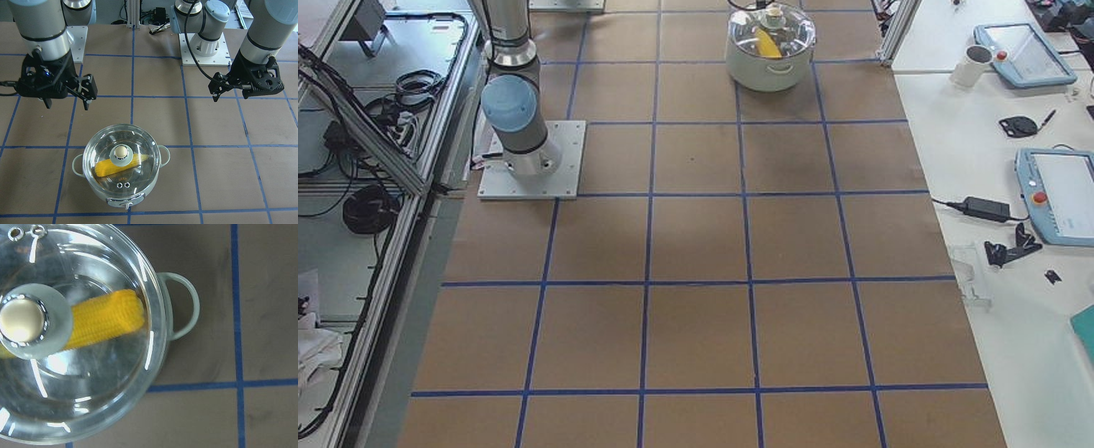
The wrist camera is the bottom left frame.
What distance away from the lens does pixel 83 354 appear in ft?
1.390

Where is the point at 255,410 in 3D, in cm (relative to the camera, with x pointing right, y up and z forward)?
(14.6, -10.2, 44.5)

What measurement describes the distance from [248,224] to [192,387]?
236 mm

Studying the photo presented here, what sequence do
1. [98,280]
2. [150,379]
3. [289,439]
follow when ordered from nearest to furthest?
[150,379]
[98,280]
[289,439]

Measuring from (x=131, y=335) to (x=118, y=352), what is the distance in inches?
1.10

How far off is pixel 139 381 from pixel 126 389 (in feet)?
0.069

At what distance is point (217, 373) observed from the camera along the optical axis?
0.449 meters

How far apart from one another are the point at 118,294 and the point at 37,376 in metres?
0.148

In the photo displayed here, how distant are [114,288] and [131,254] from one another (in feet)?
0.257

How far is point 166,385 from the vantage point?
1.492 ft

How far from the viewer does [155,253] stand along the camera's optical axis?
458 mm

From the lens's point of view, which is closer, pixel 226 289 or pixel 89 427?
pixel 89 427

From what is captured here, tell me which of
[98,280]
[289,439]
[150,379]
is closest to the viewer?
[150,379]

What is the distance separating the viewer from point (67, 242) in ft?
1.209

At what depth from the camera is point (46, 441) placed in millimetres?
359

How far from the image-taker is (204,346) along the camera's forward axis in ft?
1.480

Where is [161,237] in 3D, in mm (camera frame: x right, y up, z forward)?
(16, 135, 457)

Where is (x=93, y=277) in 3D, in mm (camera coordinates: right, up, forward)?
(-65, 69, 403)

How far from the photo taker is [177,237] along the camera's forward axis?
0.456 meters

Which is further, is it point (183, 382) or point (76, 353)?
point (183, 382)

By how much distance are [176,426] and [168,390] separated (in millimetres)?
50

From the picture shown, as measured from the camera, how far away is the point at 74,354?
42.6 cm

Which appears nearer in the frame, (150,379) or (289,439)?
(150,379)
